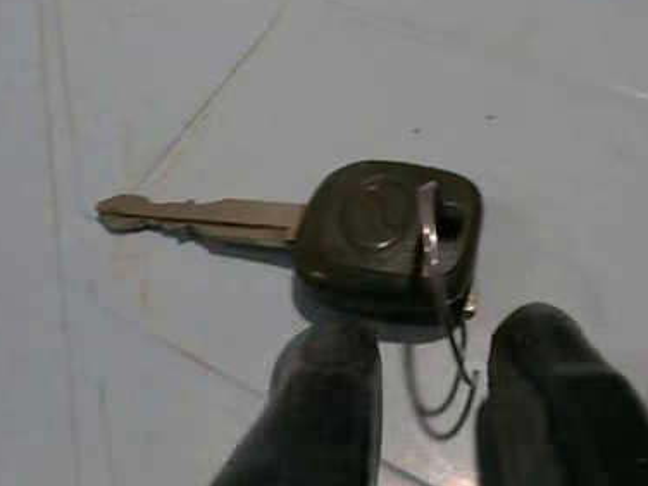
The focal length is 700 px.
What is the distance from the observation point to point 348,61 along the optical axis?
0.173 metres

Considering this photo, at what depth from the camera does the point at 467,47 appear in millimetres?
174

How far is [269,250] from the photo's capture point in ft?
0.436

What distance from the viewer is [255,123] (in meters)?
0.159

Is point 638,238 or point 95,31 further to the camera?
point 95,31

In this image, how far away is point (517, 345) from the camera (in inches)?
3.90

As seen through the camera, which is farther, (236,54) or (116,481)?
(236,54)

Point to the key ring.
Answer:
(429, 233)

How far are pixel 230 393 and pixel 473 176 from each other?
6.6cm

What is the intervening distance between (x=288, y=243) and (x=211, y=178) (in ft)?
0.097

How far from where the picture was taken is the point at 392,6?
188mm

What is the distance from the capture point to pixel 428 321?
117 millimetres

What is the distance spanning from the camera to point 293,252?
0.397ft

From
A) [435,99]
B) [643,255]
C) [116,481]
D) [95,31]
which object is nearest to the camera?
[116,481]

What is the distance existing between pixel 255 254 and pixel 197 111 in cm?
4.7

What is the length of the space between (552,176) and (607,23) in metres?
0.061

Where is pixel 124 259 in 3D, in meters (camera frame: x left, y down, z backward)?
(0.037, 0.003, -0.134)

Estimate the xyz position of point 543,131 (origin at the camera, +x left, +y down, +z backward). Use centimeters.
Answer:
(-4.8, -2.4, -15.1)
